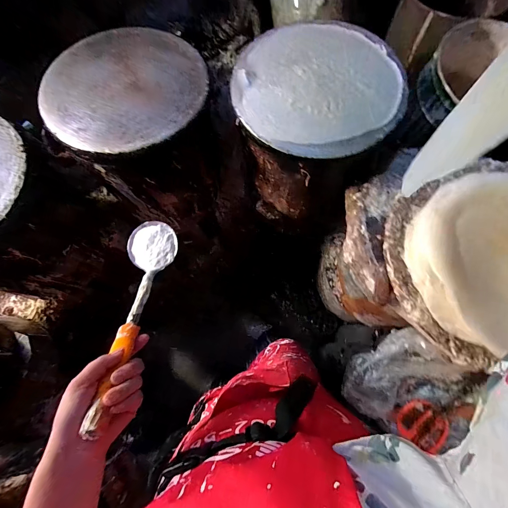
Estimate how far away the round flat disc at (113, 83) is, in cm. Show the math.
Edges: (38, 91), (208, 91)
Actual size ≈ 38.6 cm
Size in the image = 208 − 38 = 170 px
Focal length ≈ 290 px
Depth = focal length × actual size / size in the image = 290 × 38.6 / 170 = 65.8 cm
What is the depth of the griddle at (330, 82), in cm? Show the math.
Edges: (229, 90), (408, 90)
Actual size ≈ 38.1 cm
Size in the image = 408 − 229 = 179 px
Depth = focal length × actual size / size in the image = 290 × 38.1 / 179 = 61.7 cm
